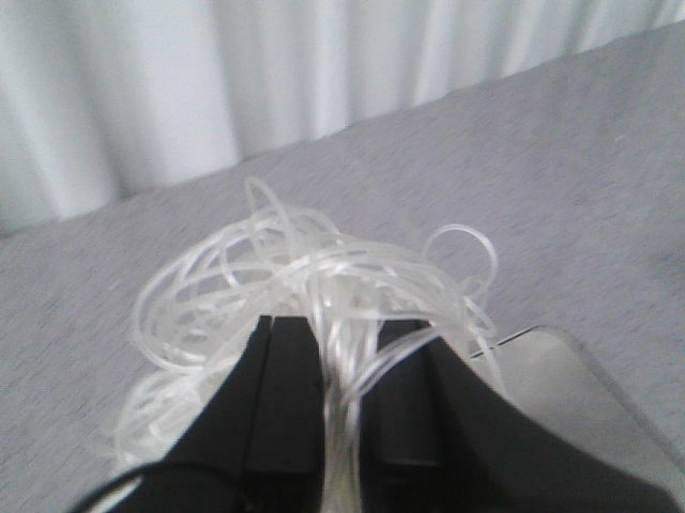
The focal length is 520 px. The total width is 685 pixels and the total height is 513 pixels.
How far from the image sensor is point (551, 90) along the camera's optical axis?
2.103 ft

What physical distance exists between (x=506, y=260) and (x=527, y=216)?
0.203 ft

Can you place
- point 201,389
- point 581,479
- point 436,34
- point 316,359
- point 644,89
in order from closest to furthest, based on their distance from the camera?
point 581,479, point 316,359, point 201,389, point 436,34, point 644,89

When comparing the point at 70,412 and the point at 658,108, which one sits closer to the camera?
the point at 70,412

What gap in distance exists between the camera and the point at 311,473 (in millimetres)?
72

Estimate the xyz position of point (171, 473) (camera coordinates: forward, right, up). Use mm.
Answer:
(68, -22, -31)

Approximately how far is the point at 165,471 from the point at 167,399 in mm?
129

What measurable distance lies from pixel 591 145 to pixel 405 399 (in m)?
0.546

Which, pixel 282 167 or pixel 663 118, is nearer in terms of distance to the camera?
pixel 282 167

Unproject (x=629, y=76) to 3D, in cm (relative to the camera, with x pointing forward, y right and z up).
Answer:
(66.1, 35.8, 19.6)

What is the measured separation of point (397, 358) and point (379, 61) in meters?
0.520

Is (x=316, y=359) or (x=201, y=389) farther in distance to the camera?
(x=201, y=389)

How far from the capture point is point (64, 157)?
45.6cm

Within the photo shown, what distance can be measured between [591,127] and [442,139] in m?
0.166

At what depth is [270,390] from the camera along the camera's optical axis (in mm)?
87

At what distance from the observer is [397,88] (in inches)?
23.84

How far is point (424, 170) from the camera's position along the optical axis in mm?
534

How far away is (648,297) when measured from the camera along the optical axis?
0.412 metres

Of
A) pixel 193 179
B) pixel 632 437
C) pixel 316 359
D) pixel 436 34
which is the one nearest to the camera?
pixel 316 359

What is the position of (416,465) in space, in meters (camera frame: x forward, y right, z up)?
(0.077, 0.011, -0.034)

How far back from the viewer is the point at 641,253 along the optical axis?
445mm

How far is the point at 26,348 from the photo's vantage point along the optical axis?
39.0 centimetres

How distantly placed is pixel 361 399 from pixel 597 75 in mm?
690
